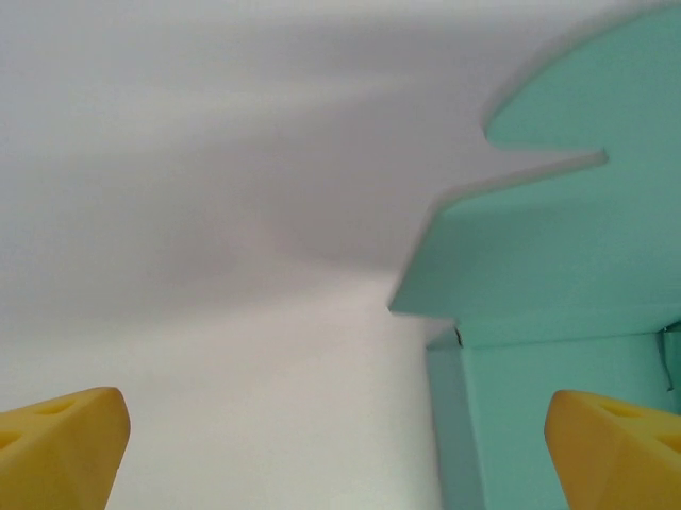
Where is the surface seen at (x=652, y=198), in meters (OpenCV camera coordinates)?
(0.091, -0.016, 0.119)

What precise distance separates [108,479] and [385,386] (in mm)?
153

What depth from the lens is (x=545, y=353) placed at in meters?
0.236

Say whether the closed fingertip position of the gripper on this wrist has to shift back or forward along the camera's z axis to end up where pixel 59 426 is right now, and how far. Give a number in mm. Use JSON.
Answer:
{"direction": "back", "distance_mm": 21}

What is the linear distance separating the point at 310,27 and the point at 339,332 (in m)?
0.187

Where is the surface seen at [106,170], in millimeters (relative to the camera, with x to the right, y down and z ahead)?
(-121, -45, 218)

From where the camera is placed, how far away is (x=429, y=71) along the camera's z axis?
0.266 metres

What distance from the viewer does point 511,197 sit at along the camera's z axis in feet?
0.372

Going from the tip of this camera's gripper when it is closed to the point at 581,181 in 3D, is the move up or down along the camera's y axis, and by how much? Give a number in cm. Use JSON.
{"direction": "up", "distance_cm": 5.4}

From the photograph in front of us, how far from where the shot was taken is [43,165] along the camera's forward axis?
213 mm

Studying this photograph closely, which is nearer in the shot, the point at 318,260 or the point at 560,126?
the point at 560,126

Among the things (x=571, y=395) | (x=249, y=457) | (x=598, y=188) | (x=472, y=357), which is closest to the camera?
(x=571, y=395)

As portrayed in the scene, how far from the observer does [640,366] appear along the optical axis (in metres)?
0.244

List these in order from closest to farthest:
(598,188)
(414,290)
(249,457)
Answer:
(598,188), (414,290), (249,457)

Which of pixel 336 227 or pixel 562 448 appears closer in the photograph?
pixel 562 448

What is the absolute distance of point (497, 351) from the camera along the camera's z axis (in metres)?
0.232

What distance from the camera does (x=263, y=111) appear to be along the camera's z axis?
0.241 meters

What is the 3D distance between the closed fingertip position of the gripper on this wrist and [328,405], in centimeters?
12.7

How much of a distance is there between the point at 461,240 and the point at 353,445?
133 millimetres

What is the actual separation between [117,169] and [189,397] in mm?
124

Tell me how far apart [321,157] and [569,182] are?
0.153 metres

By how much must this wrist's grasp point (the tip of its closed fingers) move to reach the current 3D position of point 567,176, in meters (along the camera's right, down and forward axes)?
(0.059, -0.055, 0.016)

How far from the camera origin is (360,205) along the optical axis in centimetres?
23.8

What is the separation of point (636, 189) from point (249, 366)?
17.5cm

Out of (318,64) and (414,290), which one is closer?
(414,290)

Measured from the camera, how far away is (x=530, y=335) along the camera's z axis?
21.8 centimetres

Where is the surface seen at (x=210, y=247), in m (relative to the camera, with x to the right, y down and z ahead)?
(-0.067, -0.004, 0.219)
